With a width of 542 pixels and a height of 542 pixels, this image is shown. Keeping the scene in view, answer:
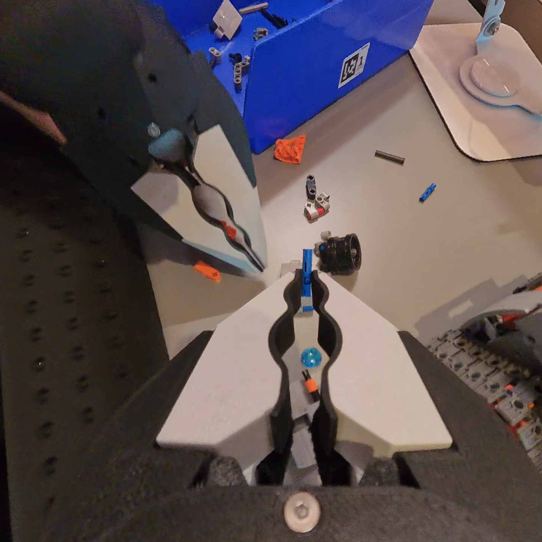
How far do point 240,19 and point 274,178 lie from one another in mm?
224

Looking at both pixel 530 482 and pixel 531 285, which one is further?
pixel 531 285

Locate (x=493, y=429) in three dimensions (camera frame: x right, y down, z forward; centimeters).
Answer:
(4.9, 3.5, 5.8)

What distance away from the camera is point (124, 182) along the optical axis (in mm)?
186

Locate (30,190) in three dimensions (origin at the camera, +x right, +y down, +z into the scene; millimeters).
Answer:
(-188, -60, 279)

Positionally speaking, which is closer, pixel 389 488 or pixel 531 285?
pixel 389 488

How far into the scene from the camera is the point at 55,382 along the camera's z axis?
209 mm

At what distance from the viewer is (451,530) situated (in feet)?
0.131

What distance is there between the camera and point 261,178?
30.9cm

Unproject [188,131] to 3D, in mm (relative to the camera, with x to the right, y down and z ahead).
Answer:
(-43, -76, 187)

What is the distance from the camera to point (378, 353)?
81 millimetres

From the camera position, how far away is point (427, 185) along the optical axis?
0.301 meters

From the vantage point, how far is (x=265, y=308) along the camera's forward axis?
0.105 meters

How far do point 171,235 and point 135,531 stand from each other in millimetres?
177

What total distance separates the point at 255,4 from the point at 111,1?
0.429 metres

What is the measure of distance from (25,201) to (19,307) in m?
0.091

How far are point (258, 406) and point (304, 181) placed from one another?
0.878ft

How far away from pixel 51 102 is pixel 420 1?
39.1cm

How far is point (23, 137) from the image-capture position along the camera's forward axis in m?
0.302

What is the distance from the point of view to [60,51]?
0.092 meters
